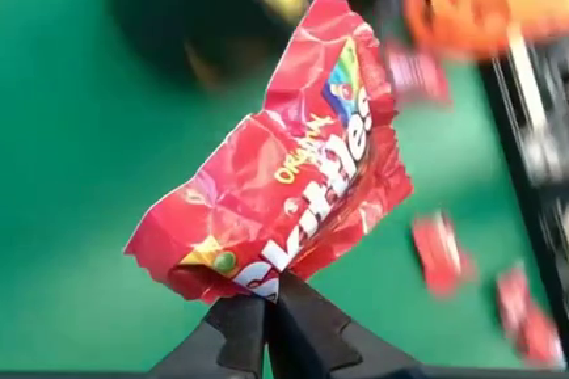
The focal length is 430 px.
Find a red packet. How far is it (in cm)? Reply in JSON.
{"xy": [285, 203], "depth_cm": 9.2}
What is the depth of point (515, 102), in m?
0.602
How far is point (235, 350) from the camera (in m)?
0.063
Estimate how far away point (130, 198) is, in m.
0.283
